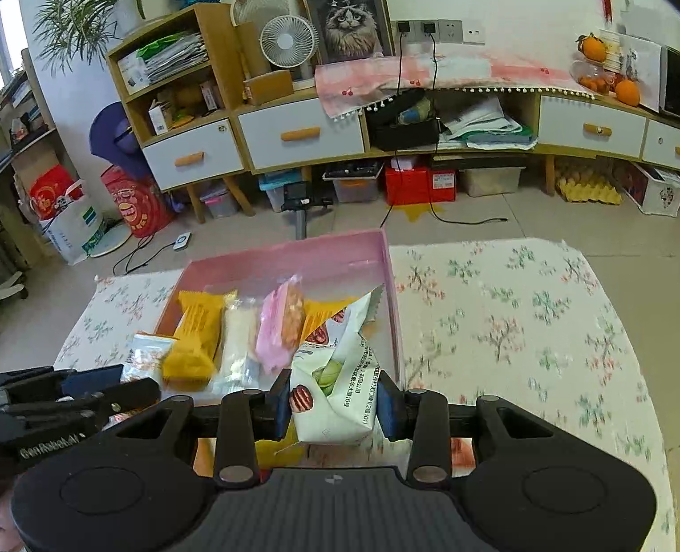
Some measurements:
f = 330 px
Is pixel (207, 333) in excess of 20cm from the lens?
yes
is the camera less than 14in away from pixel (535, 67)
no
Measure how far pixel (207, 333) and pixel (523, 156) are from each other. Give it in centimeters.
roughly 101.9cm
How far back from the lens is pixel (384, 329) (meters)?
roughly 0.314m
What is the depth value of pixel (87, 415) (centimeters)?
roughly 10.2cm
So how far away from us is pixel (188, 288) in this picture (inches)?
roughly 15.0in
